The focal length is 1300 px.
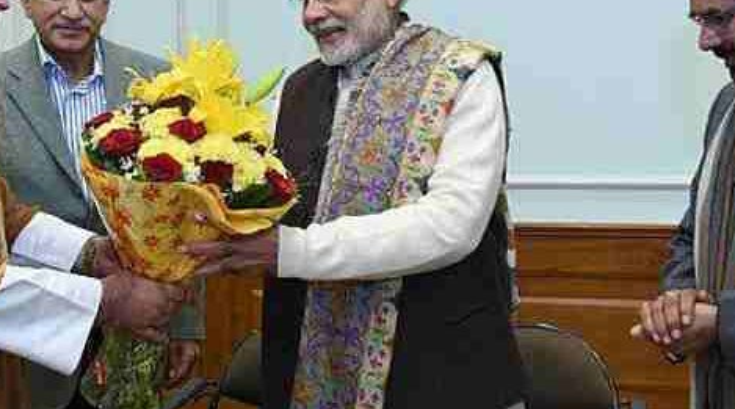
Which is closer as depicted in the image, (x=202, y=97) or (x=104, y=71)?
(x=202, y=97)

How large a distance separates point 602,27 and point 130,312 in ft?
9.48

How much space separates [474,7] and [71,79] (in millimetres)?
1987

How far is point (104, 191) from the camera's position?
231 cm

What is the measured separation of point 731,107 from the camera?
238cm

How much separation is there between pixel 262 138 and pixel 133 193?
0.25m

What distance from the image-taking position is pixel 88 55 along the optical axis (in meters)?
3.44

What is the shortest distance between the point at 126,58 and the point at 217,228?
4.35 feet

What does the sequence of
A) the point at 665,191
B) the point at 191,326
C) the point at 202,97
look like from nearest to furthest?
1. the point at 202,97
2. the point at 191,326
3. the point at 665,191

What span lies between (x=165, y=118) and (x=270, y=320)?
566 mm

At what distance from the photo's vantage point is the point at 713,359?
88.2 inches

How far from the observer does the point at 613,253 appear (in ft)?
15.8

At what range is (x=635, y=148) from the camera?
15.9 ft

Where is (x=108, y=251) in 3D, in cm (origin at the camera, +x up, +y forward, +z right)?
(-10, 272, -54)

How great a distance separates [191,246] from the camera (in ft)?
7.73

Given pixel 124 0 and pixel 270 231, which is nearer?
pixel 270 231

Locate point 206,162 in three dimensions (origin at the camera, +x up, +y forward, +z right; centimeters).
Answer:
(7, 218, -27)

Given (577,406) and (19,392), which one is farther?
(577,406)

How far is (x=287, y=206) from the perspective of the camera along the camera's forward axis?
7.55 ft

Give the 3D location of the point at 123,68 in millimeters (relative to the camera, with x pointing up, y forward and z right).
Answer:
(364, 3449, -652)

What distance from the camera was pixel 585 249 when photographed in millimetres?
4856

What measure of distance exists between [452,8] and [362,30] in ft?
8.10

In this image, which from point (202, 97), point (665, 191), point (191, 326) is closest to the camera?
point (202, 97)
